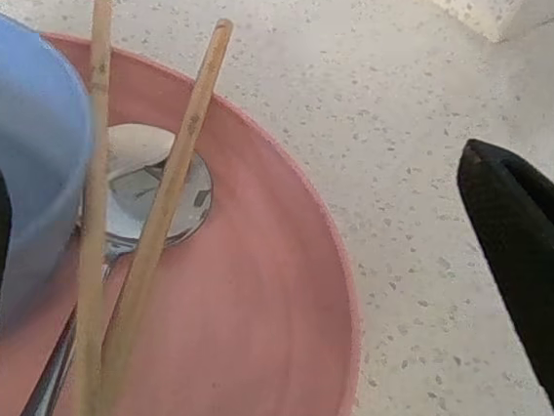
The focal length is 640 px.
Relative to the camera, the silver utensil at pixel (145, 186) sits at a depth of 21 cm.
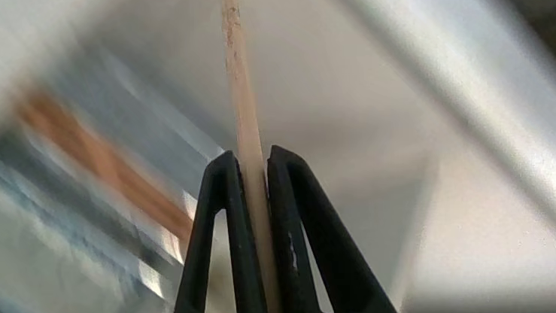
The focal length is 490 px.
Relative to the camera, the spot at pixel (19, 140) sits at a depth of 49 cm.
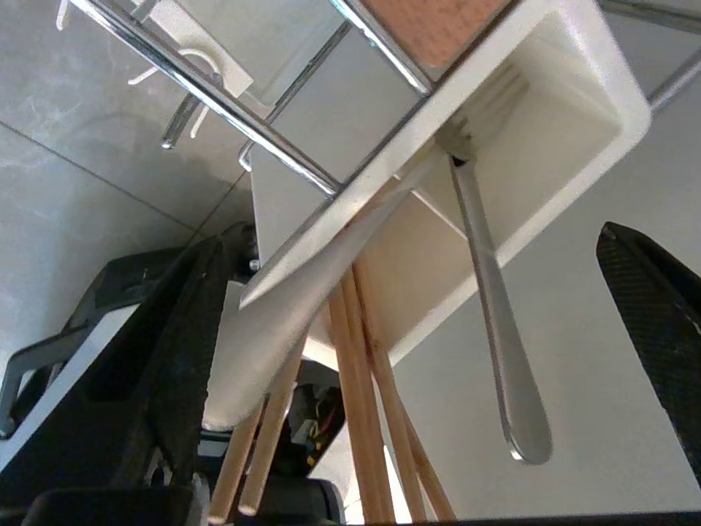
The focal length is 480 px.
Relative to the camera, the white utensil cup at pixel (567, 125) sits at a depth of 21 cm.
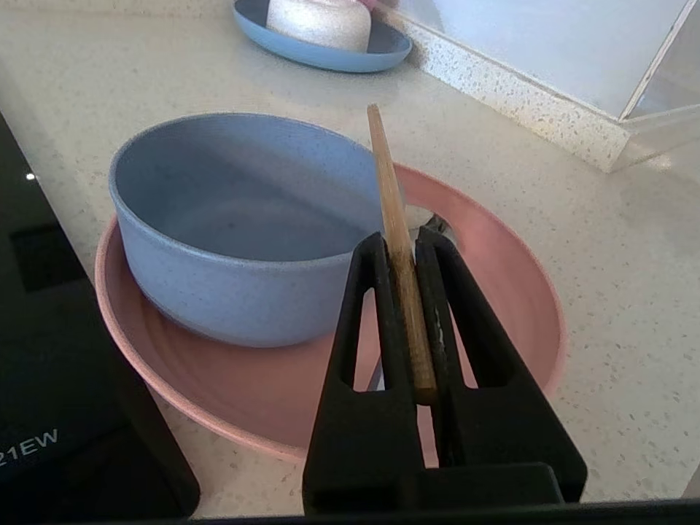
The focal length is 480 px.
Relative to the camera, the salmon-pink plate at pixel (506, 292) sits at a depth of 23 cm.
